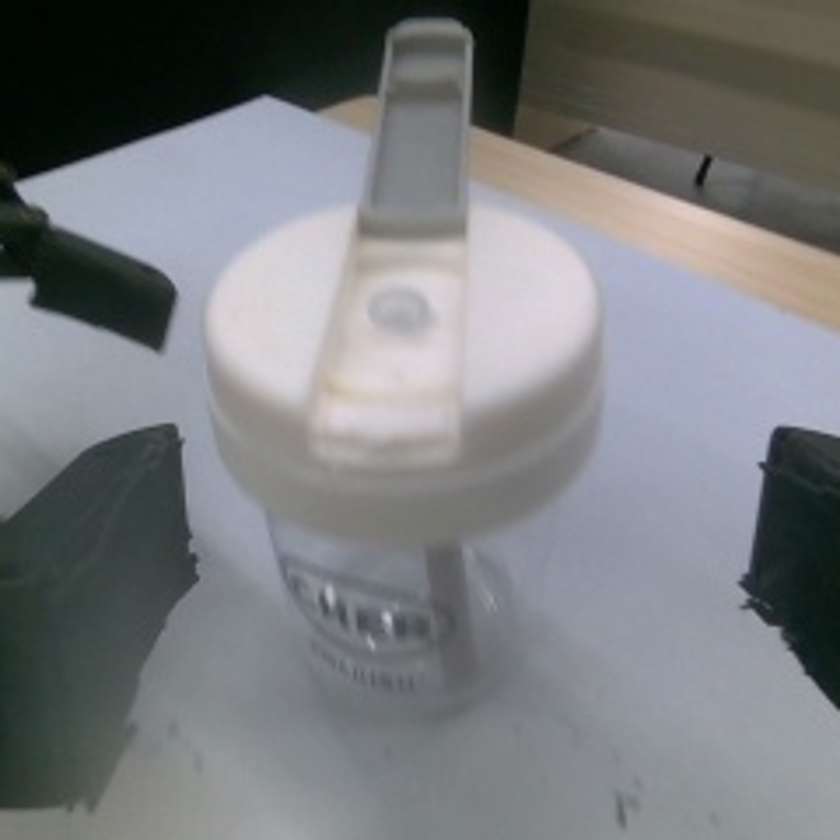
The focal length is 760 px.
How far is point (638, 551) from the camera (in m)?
0.240
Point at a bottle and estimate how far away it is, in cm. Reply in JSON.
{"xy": [404, 320], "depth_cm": 13.6}
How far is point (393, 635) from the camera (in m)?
0.170
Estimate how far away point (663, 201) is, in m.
0.458
